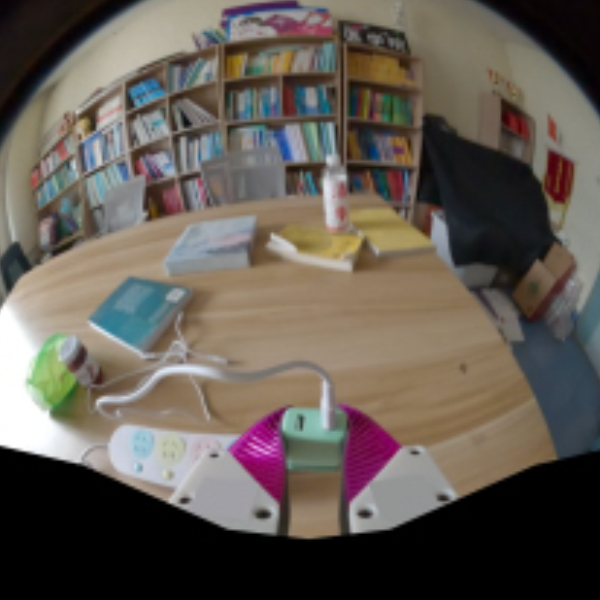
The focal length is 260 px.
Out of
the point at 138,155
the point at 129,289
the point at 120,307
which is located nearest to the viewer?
the point at 120,307

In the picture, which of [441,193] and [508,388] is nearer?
[508,388]

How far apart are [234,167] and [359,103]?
106.2cm

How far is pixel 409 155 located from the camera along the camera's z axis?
5.431ft

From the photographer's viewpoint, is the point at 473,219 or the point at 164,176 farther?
the point at 164,176

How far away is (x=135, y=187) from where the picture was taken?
148.3 cm

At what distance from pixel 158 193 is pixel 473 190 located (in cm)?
237.5

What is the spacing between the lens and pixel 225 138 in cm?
143.7

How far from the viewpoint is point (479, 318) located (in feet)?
1.339

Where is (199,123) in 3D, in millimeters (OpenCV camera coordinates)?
(-711, -1233, 1345)

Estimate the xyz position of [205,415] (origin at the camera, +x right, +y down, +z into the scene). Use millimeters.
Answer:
(-130, 155, 304)

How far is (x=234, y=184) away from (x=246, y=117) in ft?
2.086

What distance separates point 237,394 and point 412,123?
2.138 meters

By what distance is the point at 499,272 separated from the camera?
148.5 cm

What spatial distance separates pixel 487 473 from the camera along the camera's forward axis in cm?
19.5

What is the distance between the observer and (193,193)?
1.694 metres

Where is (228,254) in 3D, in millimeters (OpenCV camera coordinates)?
(-158, -101, 545)

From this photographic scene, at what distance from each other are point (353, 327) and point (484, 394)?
24.8cm

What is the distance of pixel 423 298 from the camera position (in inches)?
18.14

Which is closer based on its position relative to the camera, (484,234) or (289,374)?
(289,374)

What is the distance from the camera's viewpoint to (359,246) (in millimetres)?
574

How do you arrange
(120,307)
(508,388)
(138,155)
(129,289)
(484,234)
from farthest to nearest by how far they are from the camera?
(138,155) > (484,234) > (129,289) > (120,307) > (508,388)

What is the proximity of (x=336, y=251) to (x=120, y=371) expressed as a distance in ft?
1.658
